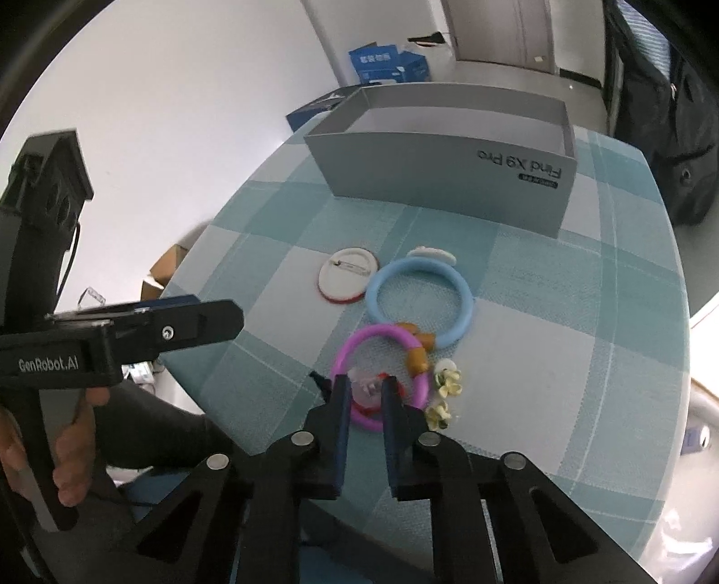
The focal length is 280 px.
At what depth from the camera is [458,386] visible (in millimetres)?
123

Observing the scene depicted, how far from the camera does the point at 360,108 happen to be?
221 mm

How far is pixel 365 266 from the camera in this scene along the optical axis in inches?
7.05

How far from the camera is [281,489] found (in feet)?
0.17

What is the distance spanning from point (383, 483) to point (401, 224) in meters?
0.16

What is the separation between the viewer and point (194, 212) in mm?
845

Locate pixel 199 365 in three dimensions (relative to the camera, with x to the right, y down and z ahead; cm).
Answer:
(-12.4, 5.4, 18.5)

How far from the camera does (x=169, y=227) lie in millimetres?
784

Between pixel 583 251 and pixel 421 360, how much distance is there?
128 mm

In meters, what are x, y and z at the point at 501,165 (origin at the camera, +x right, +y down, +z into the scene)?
(0.077, -0.071, 0.129)

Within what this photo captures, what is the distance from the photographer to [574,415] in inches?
3.73

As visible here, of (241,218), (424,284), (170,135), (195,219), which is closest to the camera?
(424,284)

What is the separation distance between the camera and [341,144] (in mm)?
174

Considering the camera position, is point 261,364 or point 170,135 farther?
point 170,135

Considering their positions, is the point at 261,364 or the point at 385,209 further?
the point at 385,209

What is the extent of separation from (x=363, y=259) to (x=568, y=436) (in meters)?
0.16

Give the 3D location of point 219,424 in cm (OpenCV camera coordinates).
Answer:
(-9.5, 8.7, 15.4)

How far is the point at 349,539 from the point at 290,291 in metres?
0.41

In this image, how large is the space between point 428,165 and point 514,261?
79 millimetres

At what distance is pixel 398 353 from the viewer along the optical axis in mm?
145

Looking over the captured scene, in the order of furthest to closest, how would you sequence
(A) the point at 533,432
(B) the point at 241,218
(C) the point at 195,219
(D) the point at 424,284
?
(C) the point at 195,219 > (B) the point at 241,218 > (D) the point at 424,284 > (A) the point at 533,432

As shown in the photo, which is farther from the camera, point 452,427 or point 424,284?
point 424,284

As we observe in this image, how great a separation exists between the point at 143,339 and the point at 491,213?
0.20m
